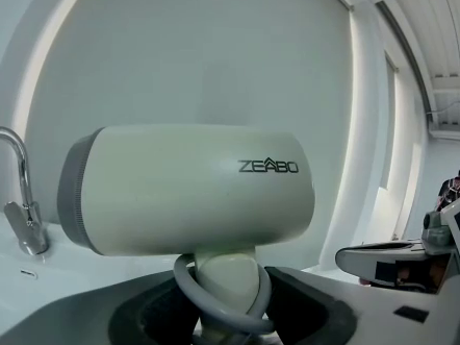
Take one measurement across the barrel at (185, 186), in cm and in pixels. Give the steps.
Physical size ≈ 6.4 cm
Edges: (183, 125), (188, 253)
Size in the image = sqrt((188 - 183)^2 + (253 - 125)^2) = 128 px
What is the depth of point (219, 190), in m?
0.07
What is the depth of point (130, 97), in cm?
36.8
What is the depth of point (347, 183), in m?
0.84
